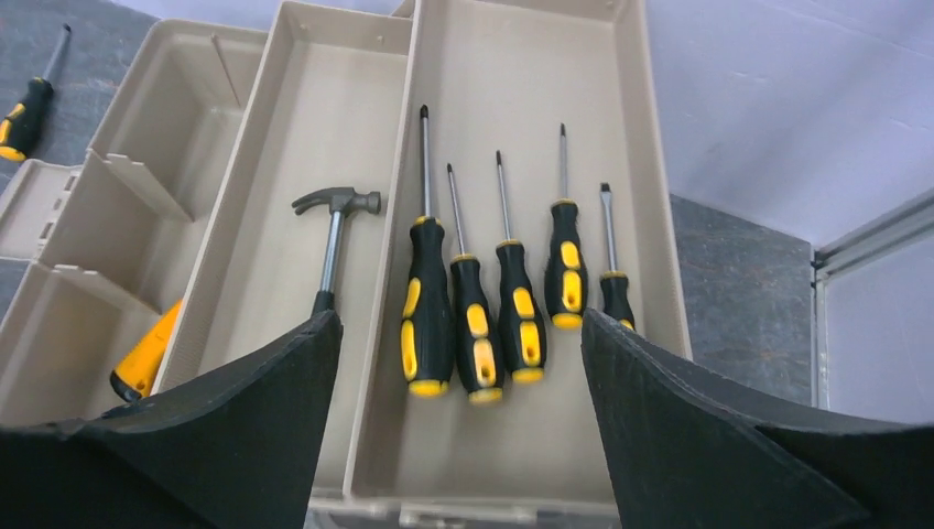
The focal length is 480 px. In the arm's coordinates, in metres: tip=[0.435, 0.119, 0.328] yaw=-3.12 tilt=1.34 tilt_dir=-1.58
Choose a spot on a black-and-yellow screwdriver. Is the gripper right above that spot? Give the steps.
Black-and-yellow screwdriver: pixel (565, 270)
Spot straight below the gripper: (437, 386)
Gap right in the picture: about 0.071 m
Gap up in the picture: about 0.067 m
Picture right, in the arm's axes = (cos(yaw), sin(yaw)) = (cos(-3.12), sin(-3.12)) = (-1.000, -0.022)
Picture up, in the arm's axes = (-sin(yaw), cos(yaw)) = (0.022, -1.000)
Move = gap right * picture right + gap up * picture up = 0.071 * (-1.000, -0.022) + 0.067 * (0.022, -1.000) = (-0.070, -0.069) m
Goal = tip + move = (0.435, 0.119) + (-0.070, -0.069) = (0.365, 0.050) m
Distance to move = sqrt((-0.070)^2 + (-0.069)^2) = 0.098 m
Lined up (within 0.02 m)? 0.098 >= 0.02, so no
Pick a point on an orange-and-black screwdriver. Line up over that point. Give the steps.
Orange-and-black screwdriver: pixel (520, 314)
Spot straight below the gripper: (437, 386)
Gap right in the picture: about 0.044 m
Gap up in the picture: about 0.040 m
Picture right, in the arm's axes = (cos(yaw), sin(yaw)) = (cos(-3.12), sin(-3.12)) = (-1.000, -0.022)
Picture up, in the arm's axes = (-sin(yaw), cos(yaw)) = (0.022, -1.000)
Move = gap right * picture right + gap up * picture up = 0.044 * (-1.000, -0.022) + 0.040 * (0.022, -1.000) = (-0.043, -0.041) m
Goal = tip + move = (0.435, 0.119) + (-0.043, -0.041) = (0.392, 0.078) m
Distance to move = sqrt((-0.043)^2 + (-0.041)^2) = 0.059 m
Lined up to begin with (within 0.02 m)? 0.059 >= 0.02, so no
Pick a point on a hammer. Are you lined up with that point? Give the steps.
Hammer: pixel (345, 201)
Spot straight below the gripper: (437, 386)
Gap right in the picture: about -0.069 m
Gap up in the picture: about 0.149 m
Picture right, in the arm's axes = (cos(yaw), sin(yaw)) = (cos(-3.12), sin(-3.12)) = (-1.000, -0.022)
Picture up, in the arm's axes = (-sin(yaw), cos(yaw)) = (0.022, -1.000)
Move = gap right * picture right + gap up * picture up = -0.069 * (-1.000, -0.022) + 0.149 * (0.022, -1.000) = (0.072, -0.147) m
Goal = tip + move = (0.435, 0.119) + (0.072, -0.147) = (0.507, -0.028) m
Distance to move = sqrt(0.072^2 + (-0.147)^2) = 0.164 m
Lined up (within 0.02 m)? 0.164 >= 0.02, so no
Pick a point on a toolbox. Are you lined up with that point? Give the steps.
Toolbox: pixel (254, 118)
Spot straight below the gripper: (437, 386)
Gap right in the picture: about -0.142 m
Gap up in the picture: about 0.208 m
Picture right, in the arm's axes = (cos(yaw), sin(yaw)) = (cos(-3.12), sin(-3.12)) = (-1.000, -0.022)
Picture up, in the arm's axes = (-sin(yaw), cos(yaw)) = (0.022, -1.000)
Move = gap right * picture right + gap up * picture up = -0.142 * (-1.000, -0.022) + 0.208 * (0.022, -1.000) = (0.147, -0.205) m
Goal = tip + move = (0.435, 0.119) + (0.147, -0.205) = (0.582, -0.086) m
Distance to move = sqrt(0.147^2 + (-0.205)^2) = 0.252 m
Lined up (within 0.02 m)? 0.252 >= 0.02, so no
